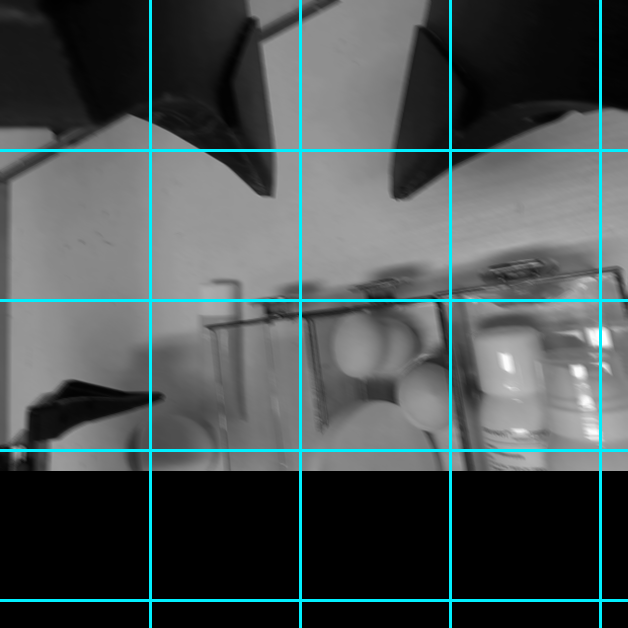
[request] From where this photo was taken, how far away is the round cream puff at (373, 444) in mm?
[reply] around 229 mm
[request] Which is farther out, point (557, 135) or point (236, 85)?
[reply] point (557, 135)
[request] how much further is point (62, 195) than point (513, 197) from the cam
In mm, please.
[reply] around 266 mm
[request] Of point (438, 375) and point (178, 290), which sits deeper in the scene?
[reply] point (178, 290)
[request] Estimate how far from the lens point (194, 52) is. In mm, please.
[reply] around 57 mm
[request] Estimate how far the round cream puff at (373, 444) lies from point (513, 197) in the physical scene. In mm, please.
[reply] around 172 mm
